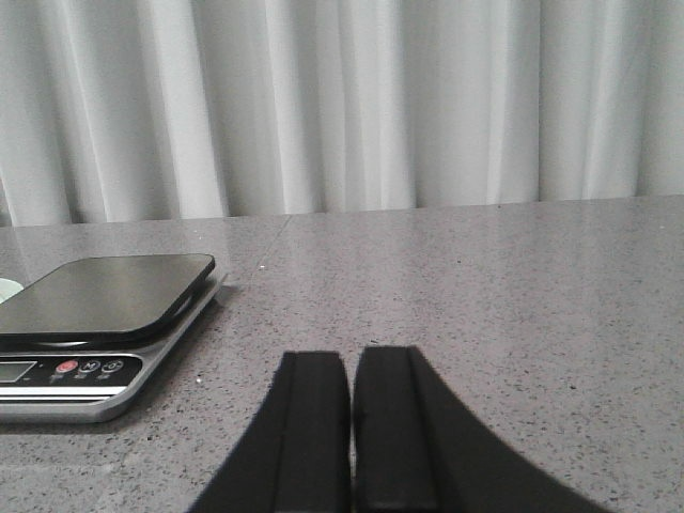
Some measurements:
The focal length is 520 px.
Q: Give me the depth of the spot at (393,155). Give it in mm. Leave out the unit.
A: 715
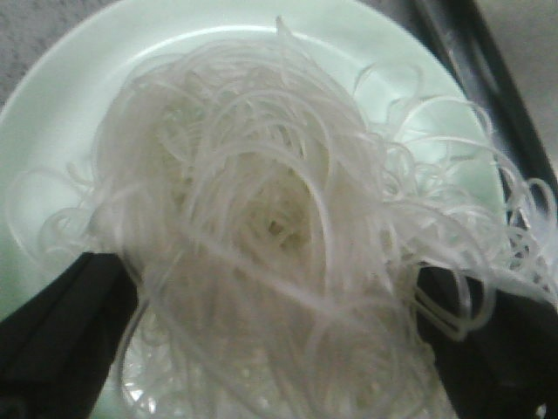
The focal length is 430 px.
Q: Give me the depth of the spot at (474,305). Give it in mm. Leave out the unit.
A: 88
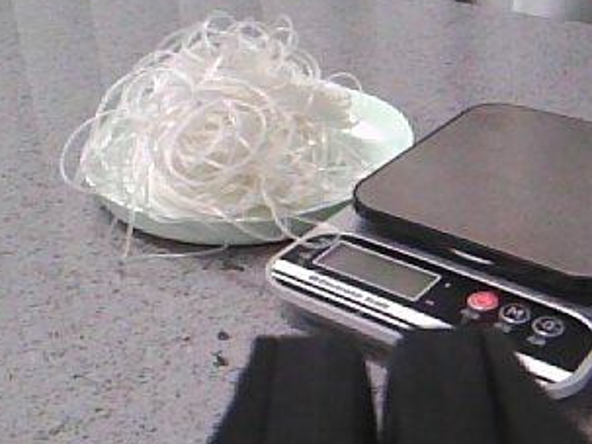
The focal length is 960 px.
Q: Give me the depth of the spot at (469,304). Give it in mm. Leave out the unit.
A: 401
